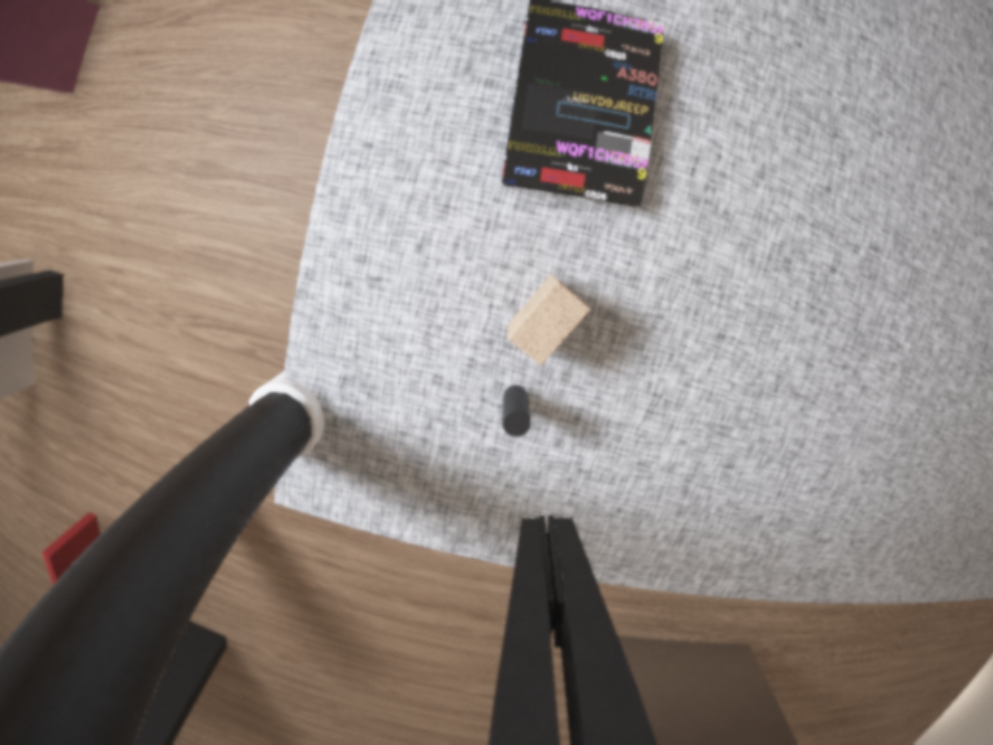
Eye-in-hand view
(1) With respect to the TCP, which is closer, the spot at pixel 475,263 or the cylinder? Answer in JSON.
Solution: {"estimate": "cylinder"}
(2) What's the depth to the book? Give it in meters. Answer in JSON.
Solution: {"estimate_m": 0.405}
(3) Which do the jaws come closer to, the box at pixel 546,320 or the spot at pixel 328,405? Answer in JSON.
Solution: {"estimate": "box"}
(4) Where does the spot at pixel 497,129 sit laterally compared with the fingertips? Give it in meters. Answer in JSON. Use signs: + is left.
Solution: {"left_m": 0.023}
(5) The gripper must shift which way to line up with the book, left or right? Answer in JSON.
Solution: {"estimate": "right"}
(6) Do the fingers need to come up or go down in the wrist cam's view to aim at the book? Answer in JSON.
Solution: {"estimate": "up"}
